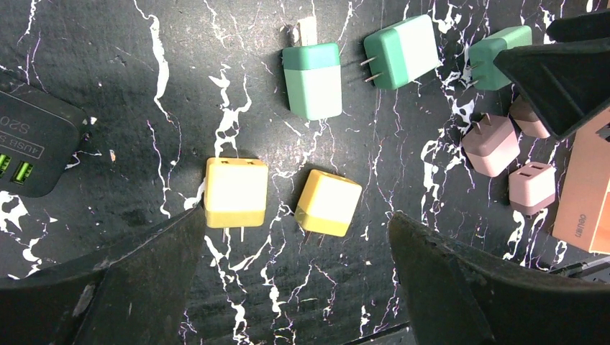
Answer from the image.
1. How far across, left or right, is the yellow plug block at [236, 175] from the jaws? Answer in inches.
Left 1.6 in
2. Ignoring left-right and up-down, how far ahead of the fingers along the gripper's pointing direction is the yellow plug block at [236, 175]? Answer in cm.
Approximately 5.1 cm
